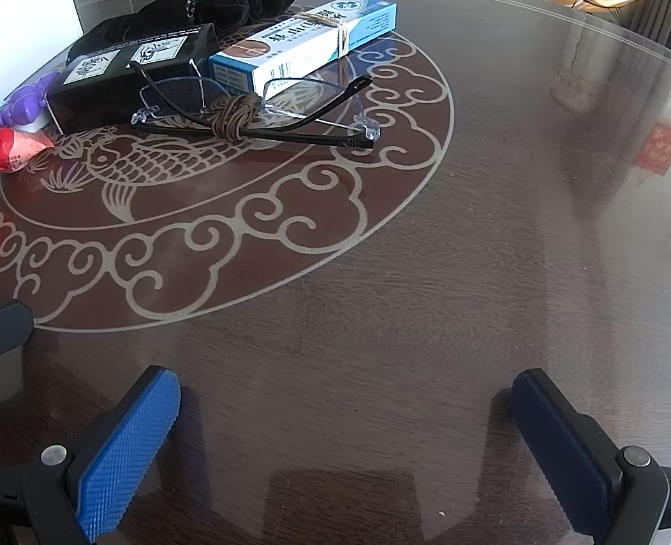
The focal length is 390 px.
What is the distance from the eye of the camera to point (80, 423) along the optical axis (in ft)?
0.34

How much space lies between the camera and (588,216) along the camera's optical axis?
15.0 centimetres

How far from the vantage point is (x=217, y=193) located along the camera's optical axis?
15.8 centimetres

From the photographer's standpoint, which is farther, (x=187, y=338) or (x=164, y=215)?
(x=164, y=215)

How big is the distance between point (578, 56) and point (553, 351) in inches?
11.28

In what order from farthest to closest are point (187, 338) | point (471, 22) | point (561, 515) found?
point (471, 22), point (187, 338), point (561, 515)

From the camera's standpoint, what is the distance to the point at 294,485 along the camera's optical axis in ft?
0.32

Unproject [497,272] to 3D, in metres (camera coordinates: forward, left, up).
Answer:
(0.135, -0.059, 0.000)

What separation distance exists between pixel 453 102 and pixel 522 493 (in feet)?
0.62

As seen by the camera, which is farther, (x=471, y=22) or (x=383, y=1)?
(x=471, y=22)

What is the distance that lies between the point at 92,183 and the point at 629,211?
0.875 ft

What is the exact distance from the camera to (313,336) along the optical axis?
4.84 inches

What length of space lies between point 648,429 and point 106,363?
0.19m

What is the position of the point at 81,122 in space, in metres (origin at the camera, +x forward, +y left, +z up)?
(0.186, 0.152, 0.088)

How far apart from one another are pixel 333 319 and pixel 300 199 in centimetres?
5.5

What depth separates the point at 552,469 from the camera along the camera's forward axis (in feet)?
0.25

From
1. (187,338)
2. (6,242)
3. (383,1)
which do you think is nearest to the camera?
(187,338)

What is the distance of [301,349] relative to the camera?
12.1cm

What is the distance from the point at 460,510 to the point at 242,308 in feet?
0.30

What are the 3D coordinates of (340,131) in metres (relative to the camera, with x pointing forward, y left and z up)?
(0.180, -0.002, 0.067)

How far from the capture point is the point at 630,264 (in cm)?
13.5

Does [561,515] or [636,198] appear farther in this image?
[636,198]

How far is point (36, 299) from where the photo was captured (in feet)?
0.43
